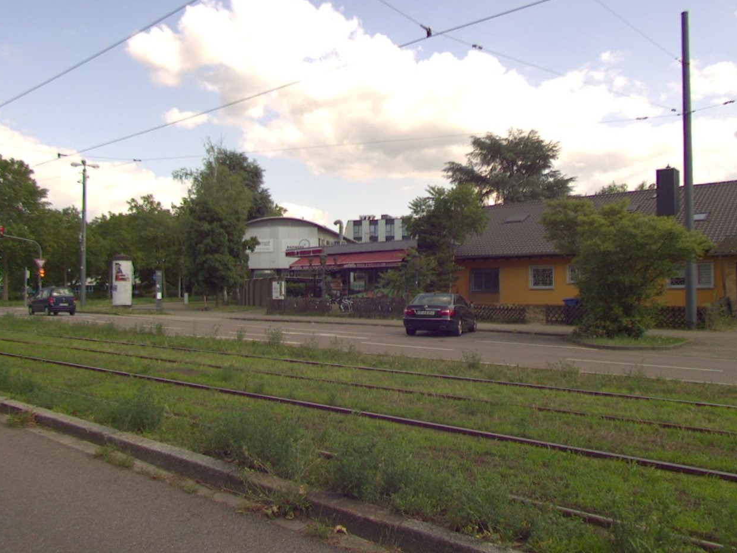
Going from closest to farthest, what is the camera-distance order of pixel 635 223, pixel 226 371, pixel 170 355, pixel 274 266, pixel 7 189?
pixel 226 371 < pixel 170 355 < pixel 635 223 < pixel 274 266 < pixel 7 189

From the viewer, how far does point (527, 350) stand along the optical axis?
50.3ft

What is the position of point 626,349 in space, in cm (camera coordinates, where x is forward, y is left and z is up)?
(1546, -669, -184)

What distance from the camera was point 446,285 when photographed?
104 feet

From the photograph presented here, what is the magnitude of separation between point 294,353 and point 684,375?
7.57 metres

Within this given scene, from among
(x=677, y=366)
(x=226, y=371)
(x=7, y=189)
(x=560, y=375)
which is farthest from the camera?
(x=7, y=189)

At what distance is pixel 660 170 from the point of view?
31710 millimetres

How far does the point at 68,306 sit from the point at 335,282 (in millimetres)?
16124

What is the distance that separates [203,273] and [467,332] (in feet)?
85.8

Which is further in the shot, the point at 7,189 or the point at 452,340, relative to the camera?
the point at 7,189

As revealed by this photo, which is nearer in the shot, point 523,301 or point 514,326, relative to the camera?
point 514,326

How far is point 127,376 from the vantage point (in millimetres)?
10196

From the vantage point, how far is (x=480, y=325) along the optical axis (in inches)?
1024

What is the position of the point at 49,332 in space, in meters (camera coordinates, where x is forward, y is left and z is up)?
(20.25, 10.86, -1.87)

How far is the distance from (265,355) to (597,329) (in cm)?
1030

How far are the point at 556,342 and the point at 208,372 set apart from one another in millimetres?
12037

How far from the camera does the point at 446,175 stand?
6659 centimetres

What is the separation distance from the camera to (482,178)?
206 ft

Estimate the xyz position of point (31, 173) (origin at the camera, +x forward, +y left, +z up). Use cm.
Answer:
(7571, 4297, 1275)

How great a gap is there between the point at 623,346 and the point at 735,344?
3.80 metres

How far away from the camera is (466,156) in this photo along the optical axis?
61.5 meters

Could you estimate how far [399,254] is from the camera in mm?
34097

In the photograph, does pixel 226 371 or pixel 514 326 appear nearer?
pixel 226 371
